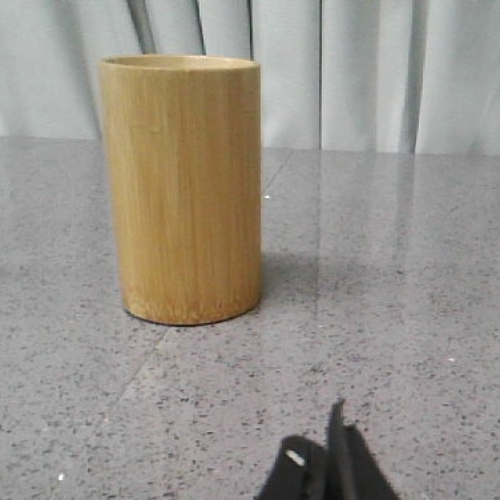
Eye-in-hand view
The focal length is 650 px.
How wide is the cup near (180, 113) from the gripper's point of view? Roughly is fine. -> 75 millimeters.
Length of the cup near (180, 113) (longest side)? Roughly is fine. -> 149 millimeters.
